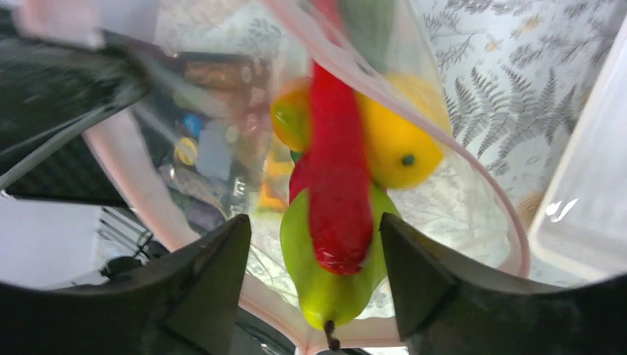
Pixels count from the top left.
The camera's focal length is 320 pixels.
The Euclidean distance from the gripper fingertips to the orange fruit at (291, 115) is 62 millimeters.
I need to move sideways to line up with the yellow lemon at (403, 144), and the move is 43 millimeters to the right.
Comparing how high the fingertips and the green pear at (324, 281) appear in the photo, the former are higher.
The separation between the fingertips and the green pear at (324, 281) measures 29 millimeters.
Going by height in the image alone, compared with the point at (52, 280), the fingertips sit higher.
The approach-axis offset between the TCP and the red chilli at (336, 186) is 6 millimeters.
